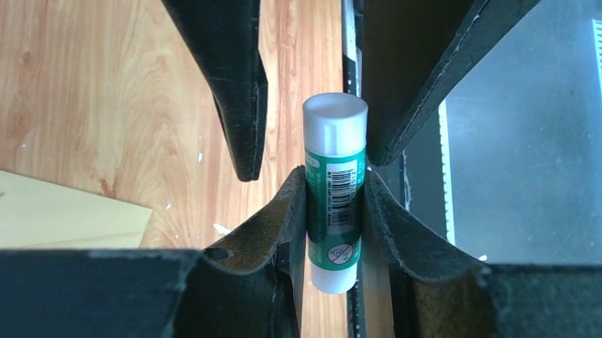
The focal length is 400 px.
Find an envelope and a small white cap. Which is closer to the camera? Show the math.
Envelope: pixel (10, 211), depth ≈ 26.7 cm
Small white cap: pixel (333, 282), depth ≈ 14.2 cm
Comparison: 14.2 < 26.7
Closer: small white cap
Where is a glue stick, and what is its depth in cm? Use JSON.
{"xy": [333, 110], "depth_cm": 11.4}
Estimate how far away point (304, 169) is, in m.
0.139
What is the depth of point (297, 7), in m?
0.394
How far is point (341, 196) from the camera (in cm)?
12.2
